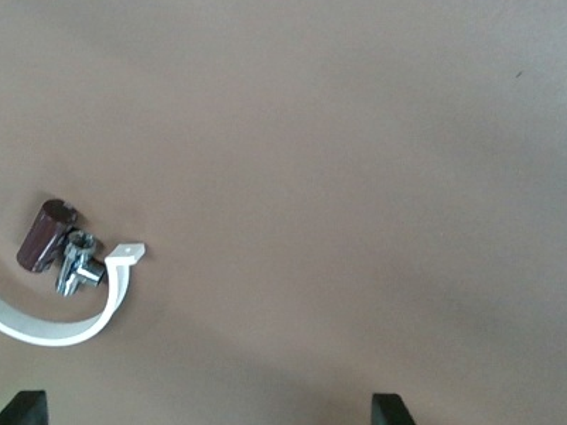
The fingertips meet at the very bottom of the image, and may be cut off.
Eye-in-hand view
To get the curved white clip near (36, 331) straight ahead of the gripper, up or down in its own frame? You'd move down.
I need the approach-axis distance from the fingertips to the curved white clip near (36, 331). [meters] 0.335m forward.
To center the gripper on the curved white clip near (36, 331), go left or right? Confirmed: left.
